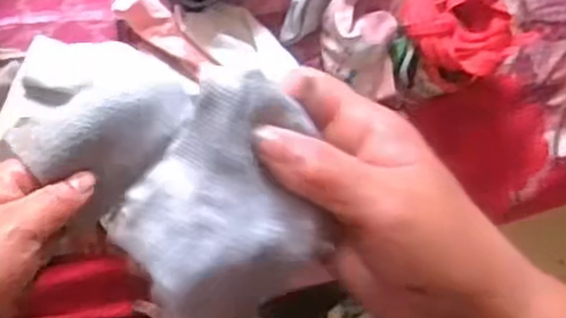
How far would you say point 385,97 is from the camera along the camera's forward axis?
75.2 cm

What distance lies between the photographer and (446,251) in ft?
0.90

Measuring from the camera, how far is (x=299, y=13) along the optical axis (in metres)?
0.69

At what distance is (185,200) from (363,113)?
0.08m

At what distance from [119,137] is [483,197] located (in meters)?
0.53

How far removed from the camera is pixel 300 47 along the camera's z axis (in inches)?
29.00

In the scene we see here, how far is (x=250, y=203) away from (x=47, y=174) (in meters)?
0.13

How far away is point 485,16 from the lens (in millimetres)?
732

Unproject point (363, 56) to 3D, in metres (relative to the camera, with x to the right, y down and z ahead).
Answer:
(0.069, -0.092, 0.715)

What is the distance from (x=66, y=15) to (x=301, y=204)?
47.1cm

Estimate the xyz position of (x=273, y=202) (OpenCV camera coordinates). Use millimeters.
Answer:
(-4, 15, 278)

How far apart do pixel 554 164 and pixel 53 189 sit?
60.7 centimetres

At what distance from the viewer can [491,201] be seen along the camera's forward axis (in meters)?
0.82

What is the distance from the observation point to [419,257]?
27.5 centimetres

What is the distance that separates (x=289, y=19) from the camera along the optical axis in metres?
0.70

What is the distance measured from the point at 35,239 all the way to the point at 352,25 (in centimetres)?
44.0

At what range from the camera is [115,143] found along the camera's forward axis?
370mm

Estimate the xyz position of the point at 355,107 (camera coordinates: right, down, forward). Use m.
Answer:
(0.026, -0.019, 0.303)
